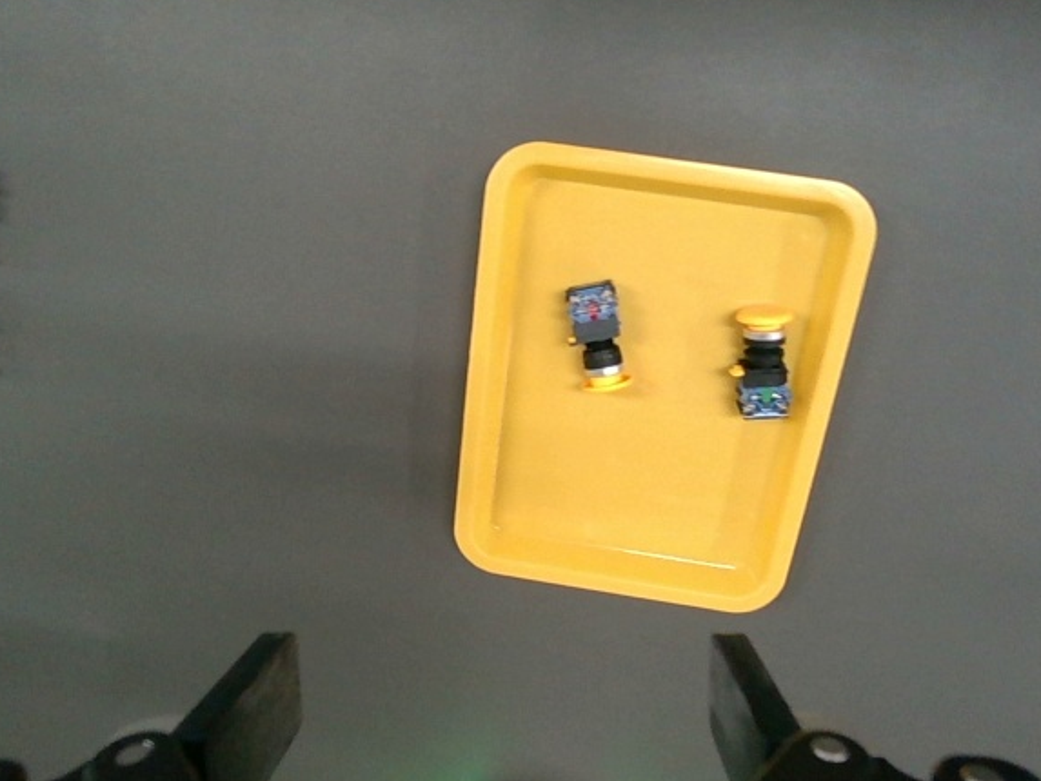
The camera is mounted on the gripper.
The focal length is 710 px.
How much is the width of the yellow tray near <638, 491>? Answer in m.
0.264 m
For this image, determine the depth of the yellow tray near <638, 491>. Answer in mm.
573 mm
